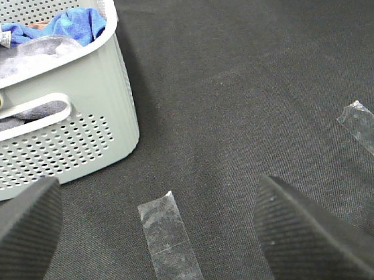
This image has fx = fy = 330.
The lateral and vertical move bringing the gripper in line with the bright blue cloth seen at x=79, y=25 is twelve centimetres to the left and two centimetres up.
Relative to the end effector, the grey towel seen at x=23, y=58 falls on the left.
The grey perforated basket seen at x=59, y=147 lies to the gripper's left.
